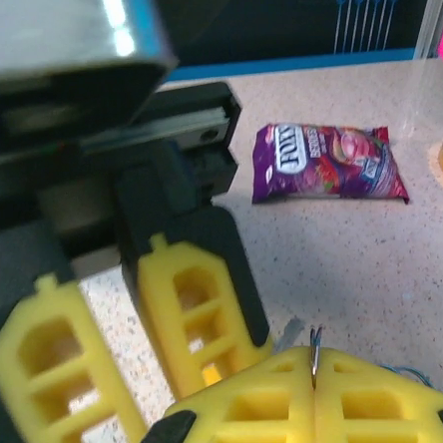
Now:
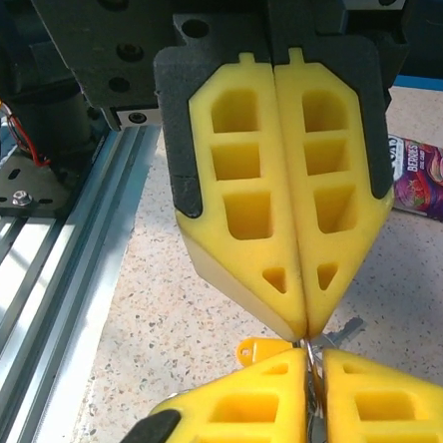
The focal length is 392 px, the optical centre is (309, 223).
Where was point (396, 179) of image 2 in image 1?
[302, 169]
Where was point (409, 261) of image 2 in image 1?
[333, 247]
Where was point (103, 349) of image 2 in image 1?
hidden
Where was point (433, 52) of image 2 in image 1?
[312, 30]
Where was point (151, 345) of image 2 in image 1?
hidden
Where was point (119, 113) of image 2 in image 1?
moved
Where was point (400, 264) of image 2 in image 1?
[325, 252]
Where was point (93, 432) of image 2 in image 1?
out of view
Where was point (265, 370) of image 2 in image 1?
on the gripper
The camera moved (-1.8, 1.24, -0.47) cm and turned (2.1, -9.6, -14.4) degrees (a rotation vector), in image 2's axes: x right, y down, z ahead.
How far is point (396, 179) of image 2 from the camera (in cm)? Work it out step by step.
In image 1: (302, 169)
Lens distortion: small
With the camera's turn undone = (302, 169) rotated by (-2.1, 9.6, 14.4) degrees = (379, 191)
Parallax in x = 379 - 396 = -17 px
Pixels from centre = 379 - 309 = 70 px
Depth = (focal length * move right - pixels from centre * move ahead) / parallax = (392 * (-1.8) - 70 * (-0.47)) / (-17) = (-705.6 - (-32.9)) / (-17) = -672.7 / (-17) = 39.6 cm
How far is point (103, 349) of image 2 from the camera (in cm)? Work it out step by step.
In image 1: hidden, so can't triangulate
Estimated depth ≈ 25.5 cm
